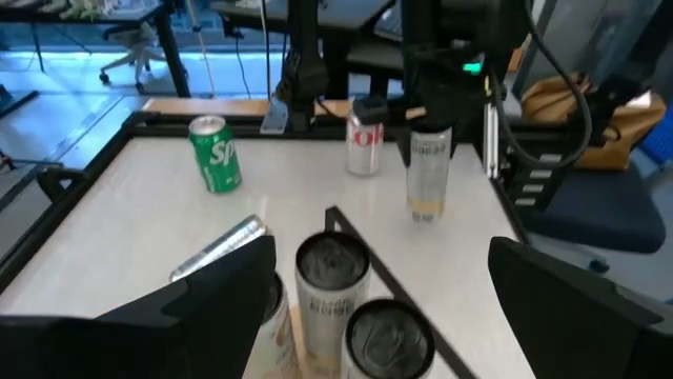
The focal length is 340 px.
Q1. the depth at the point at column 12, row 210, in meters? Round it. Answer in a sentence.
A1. It's about 1.67 meters away.

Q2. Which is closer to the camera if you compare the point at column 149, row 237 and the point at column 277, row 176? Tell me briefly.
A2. Going with the point at column 149, row 237.

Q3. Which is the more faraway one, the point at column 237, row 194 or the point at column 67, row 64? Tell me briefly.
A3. Farther: the point at column 67, row 64

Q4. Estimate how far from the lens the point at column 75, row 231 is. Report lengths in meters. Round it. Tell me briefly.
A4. Close to 0.52 meters.

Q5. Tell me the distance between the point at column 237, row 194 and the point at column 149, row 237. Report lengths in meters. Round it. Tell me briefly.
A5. Somewhere around 0.15 meters.

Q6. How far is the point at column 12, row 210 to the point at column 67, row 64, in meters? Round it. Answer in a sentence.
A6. I'd say 1.89 meters.

